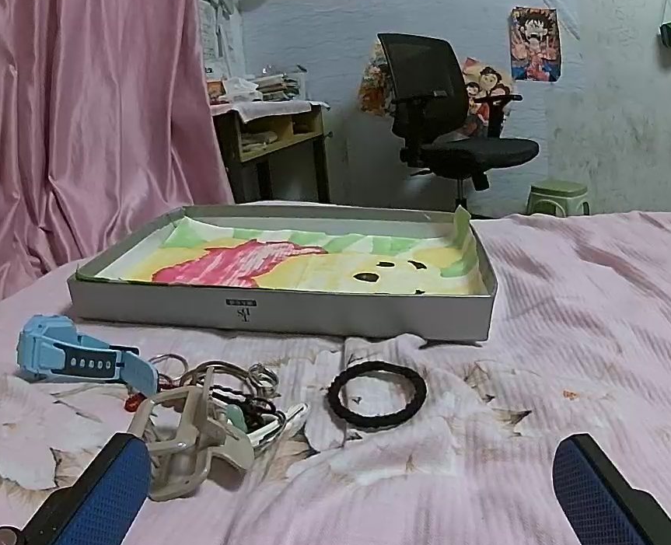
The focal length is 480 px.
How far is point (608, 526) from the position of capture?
0.071 meters

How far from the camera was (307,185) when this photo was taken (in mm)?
2347

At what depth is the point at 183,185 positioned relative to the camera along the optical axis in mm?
1153

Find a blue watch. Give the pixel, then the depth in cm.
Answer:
(76, 358), 25.7 cm

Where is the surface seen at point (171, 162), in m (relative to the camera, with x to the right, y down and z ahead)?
(-0.412, -0.279, 1.133)

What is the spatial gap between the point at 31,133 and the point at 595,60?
2262 mm

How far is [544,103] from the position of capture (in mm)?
2009

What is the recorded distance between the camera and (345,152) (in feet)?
7.466

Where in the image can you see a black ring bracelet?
[377,393]

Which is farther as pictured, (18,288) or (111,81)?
(111,81)

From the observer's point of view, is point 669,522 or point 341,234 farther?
point 341,234

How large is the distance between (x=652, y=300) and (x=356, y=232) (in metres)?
0.335

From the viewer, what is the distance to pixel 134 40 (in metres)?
1.103

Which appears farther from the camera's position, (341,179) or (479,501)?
(341,179)

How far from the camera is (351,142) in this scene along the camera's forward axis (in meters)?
2.253

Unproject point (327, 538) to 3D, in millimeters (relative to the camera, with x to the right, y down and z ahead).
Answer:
(-3, 98, 157)

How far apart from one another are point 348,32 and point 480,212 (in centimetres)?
107.1

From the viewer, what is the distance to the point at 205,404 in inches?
8.72

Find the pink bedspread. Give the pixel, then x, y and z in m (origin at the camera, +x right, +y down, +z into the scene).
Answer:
(616, 322), at (0.213, 0.035, 0.316)

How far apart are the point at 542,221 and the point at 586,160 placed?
1785mm
